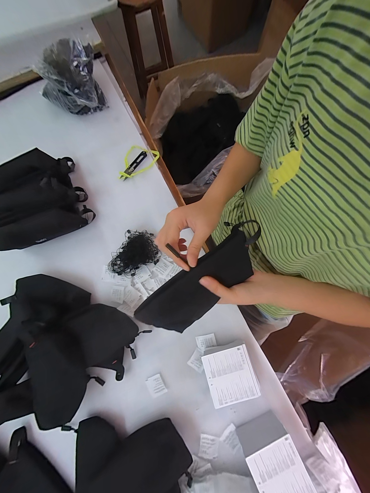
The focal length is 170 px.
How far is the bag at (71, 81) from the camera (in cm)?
46.6
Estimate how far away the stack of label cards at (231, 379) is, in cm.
36.1
